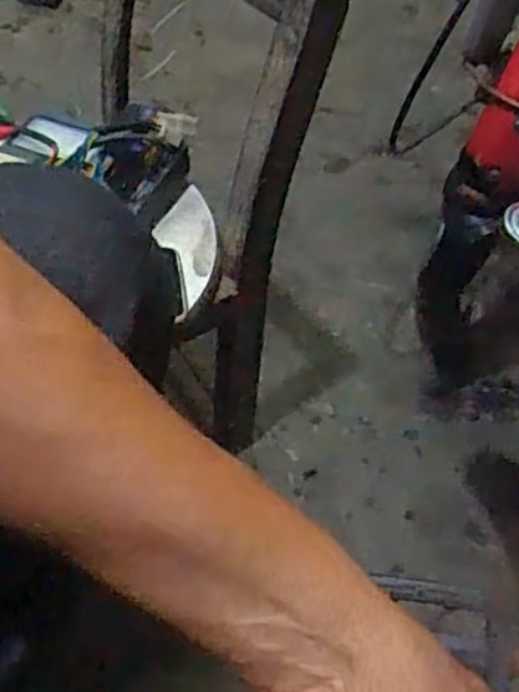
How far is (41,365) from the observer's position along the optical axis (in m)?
0.25

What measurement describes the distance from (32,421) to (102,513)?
0.04 meters

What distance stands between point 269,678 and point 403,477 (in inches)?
17.95

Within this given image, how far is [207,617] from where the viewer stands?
0.27 metres

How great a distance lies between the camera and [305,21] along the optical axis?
1.488 feet

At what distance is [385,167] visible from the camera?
1.03m

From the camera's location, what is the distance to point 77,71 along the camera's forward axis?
1.28m

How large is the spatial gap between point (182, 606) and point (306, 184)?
2.731ft

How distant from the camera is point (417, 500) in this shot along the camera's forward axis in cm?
69.7

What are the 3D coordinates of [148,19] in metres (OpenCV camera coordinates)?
(-0.198, -0.581, 1.348)

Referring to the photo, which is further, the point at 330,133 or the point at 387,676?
the point at 330,133

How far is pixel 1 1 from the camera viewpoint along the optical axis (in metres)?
1.30

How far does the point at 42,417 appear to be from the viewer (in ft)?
0.80

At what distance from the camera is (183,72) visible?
1.18 m

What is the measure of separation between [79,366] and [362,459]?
1.626 feet

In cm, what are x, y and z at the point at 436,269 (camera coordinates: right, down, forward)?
(19.9, -8.7, 87.5)

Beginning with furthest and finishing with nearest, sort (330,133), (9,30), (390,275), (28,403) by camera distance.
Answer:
(9,30) > (330,133) > (390,275) > (28,403)

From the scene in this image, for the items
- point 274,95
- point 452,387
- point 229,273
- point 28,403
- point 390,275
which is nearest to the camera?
point 28,403

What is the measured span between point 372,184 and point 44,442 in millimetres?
829

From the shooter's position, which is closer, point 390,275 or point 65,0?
point 390,275

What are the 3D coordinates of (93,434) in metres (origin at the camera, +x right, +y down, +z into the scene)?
(-0.054, 0.029, 0.250)

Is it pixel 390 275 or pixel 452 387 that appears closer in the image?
pixel 452 387

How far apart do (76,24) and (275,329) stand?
73.2 centimetres
